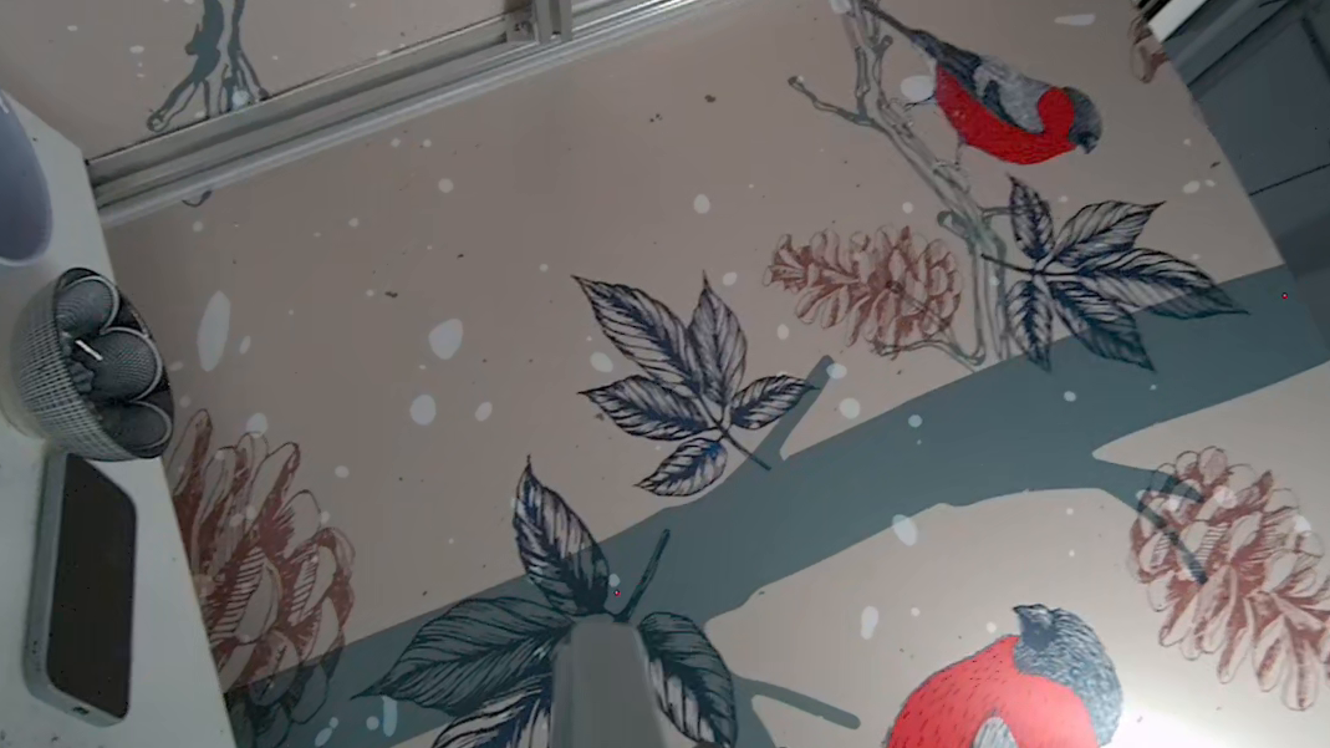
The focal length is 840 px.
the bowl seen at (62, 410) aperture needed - 10.6 cm
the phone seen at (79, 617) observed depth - 47.1 cm
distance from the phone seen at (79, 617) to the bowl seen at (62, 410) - 10.9 cm
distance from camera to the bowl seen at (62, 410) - 46.3 cm
